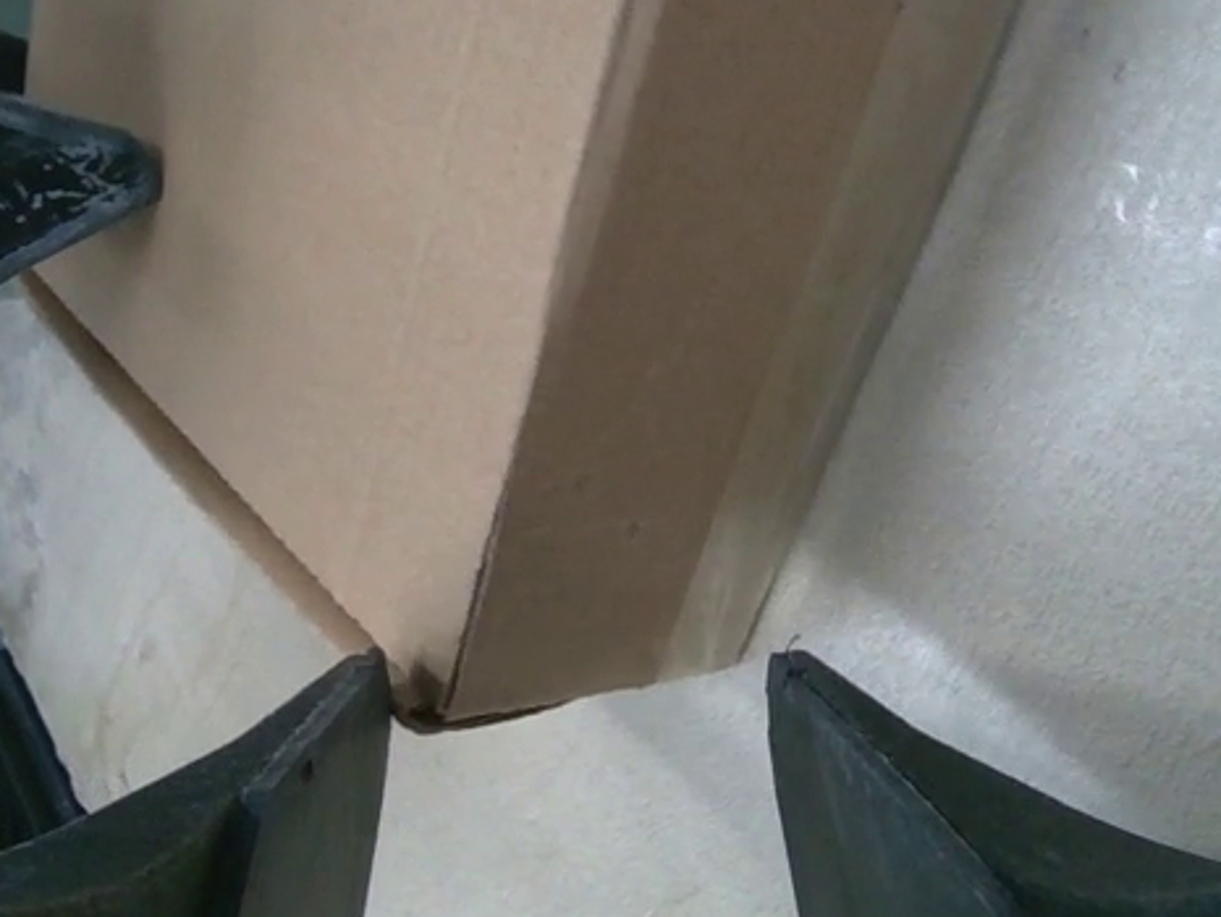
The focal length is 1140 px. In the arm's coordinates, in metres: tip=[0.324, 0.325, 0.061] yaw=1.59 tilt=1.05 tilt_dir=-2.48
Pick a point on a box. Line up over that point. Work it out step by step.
Box: at (538, 43)
Spot straight below the gripper: (713, 600)
Error right in the image ≈ 0.010 m, ignoring height (the point only appears left of the landing spot because of the viewpoint)
Error up in the image ≈ 0.070 m
Image right, in the arm's axes = (cos(yaw), sin(yaw)) = (cos(1.59), sin(1.59)) = (-0.019, 1.000)
Image up, in the arm's axes = (-sin(yaw), cos(yaw)) = (-1.000, -0.019)
Move = error right × image right + error up × image up = 0.010 × (-0.019, 1.000) + 0.070 × (-1.000, -0.019) = (-0.070, 0.009) m
Target = tip + move = (0.324, 0.325) + (-0.070, 0.009) = (0.254, 0.334) m
Length of the move = √((-0.070)² + 0.009²) = 0.071 m
Lined up already (within 0.02 m)? 0.071 ≥ 0.02, so no
